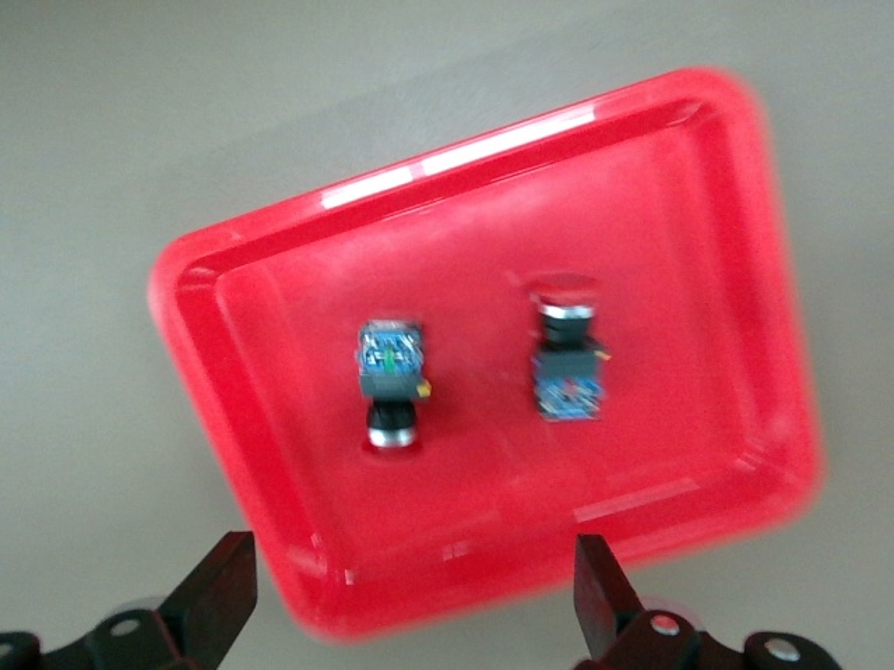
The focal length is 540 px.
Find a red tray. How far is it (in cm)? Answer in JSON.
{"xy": [637, 187], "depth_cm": 30.4}
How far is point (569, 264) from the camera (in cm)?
31.4
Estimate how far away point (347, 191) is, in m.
0.272
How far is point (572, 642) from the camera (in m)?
0.373
